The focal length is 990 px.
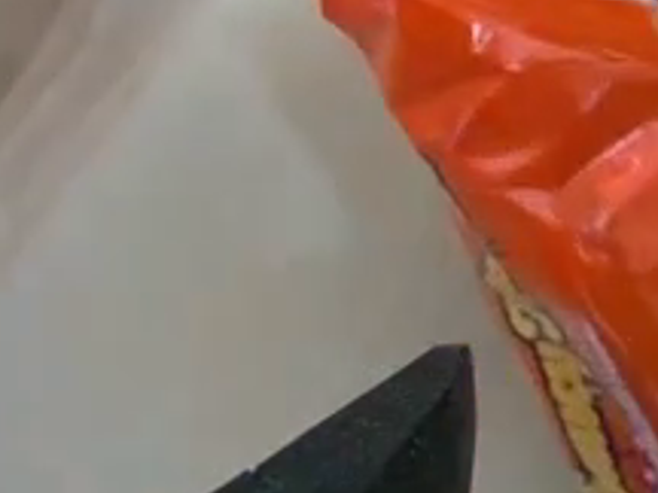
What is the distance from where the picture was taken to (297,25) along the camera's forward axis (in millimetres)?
142

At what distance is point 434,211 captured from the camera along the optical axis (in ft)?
0.49

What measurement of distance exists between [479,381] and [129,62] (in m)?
0.07

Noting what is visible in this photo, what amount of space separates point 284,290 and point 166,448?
0.03 meters

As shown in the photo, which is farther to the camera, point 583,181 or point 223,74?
point 223,74

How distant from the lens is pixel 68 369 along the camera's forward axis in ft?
0.47

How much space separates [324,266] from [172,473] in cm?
3.5

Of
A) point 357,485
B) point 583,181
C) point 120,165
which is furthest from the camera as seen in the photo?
point 120,165

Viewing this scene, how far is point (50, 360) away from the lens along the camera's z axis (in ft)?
0.47

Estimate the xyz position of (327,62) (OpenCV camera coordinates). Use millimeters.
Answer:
(0, -26, 144)

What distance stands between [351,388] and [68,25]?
0.204 feet

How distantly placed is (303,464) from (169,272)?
0.225 feet

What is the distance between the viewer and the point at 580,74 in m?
0.12

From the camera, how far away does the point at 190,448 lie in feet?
0.48

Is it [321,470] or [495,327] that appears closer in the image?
[321,470]

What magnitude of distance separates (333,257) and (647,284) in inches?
1.90

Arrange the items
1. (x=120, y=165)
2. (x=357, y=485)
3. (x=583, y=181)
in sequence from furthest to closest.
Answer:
(x=120, y=165)
(x=583, y=181)
(x=357, y=485)

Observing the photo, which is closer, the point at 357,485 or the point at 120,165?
the point at 357,485

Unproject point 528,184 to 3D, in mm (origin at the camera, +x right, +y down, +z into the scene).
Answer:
(24, -8, 119)

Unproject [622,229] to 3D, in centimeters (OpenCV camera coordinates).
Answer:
(3.6, -0.2, 11.7)

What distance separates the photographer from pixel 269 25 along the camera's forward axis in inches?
5.59

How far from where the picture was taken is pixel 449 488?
94mm

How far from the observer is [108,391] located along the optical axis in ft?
0.47
